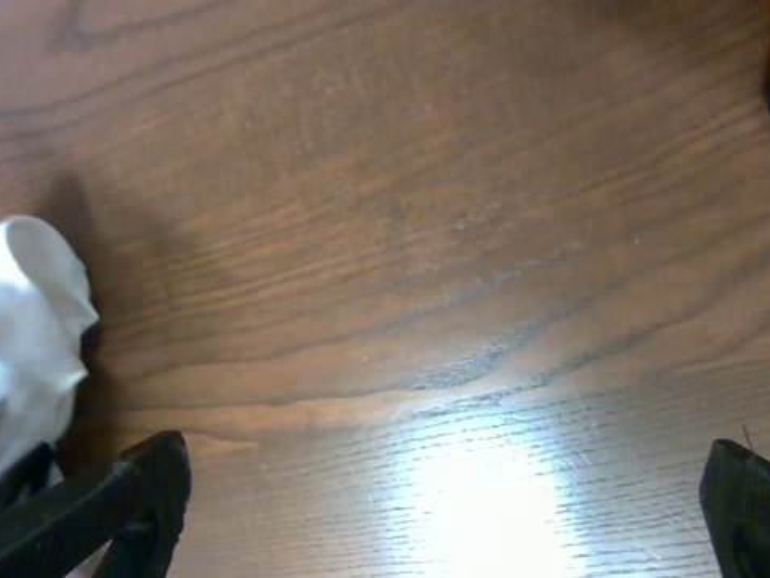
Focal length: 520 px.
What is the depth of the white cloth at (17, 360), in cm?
27.7
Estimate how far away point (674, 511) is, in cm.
23.6
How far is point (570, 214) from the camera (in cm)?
23.0
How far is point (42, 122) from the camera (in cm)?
29.6
